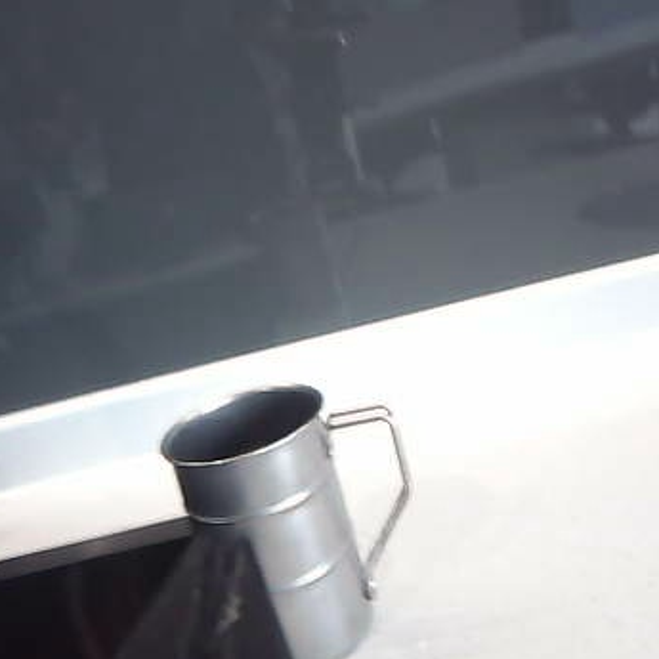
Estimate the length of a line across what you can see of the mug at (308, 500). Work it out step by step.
Actual span ≈ 11.5 cm
Endpoints: (254, 392), (369, 623)
Span in the image = √((369 - 254)² + (623 - 392)²) = 258 px
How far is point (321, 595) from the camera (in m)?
0.37
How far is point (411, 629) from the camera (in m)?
0.39
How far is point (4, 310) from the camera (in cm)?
64.1
